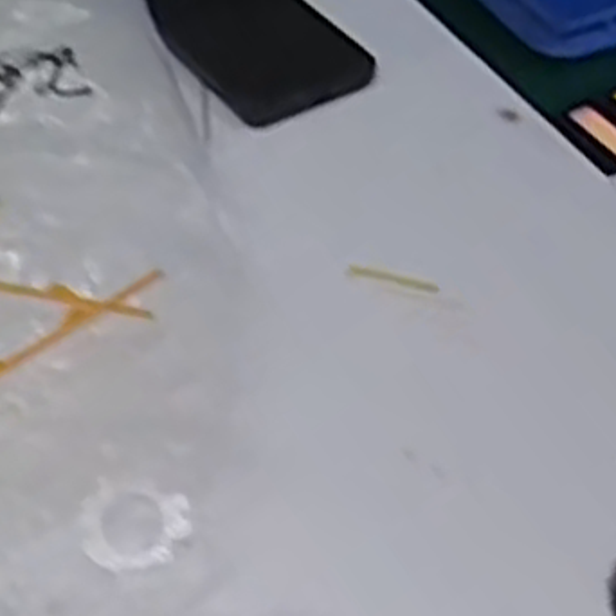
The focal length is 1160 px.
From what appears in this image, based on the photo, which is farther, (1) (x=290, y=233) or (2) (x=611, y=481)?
(1) (x=290, y=233)

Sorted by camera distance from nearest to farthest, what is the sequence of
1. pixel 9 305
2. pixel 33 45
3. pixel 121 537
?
1. pixel 121 537
2. pixel 9 305
3. pixel 33 45

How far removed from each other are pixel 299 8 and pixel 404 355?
0.249 metres

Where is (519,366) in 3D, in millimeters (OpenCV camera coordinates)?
(84, 24, 479)

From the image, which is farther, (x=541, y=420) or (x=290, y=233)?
(x=290, y=233)

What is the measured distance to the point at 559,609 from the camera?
39.2 centimetres

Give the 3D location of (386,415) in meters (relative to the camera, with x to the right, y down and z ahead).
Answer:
(0.029, 0.041, 0.449)

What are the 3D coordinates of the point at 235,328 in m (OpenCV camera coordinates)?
(-0.029, 0.008, 0.456)

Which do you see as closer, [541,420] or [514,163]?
[541,420]

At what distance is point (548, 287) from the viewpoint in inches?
19.97

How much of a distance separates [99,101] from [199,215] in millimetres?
66

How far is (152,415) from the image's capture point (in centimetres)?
42.4

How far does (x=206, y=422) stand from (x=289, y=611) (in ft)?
0.253

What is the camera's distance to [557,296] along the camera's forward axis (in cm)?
50.4

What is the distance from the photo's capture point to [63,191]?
0.469 meters

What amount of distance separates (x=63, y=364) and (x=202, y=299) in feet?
0.207

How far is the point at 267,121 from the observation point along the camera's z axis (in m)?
0.584

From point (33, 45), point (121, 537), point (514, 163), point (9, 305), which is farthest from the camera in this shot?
point (514, 163)

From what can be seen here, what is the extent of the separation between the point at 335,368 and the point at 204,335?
0.054 meters

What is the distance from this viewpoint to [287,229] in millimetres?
519

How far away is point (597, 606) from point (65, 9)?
1.085ft

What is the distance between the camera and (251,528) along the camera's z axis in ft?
1.305

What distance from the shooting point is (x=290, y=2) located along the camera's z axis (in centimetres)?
64.0
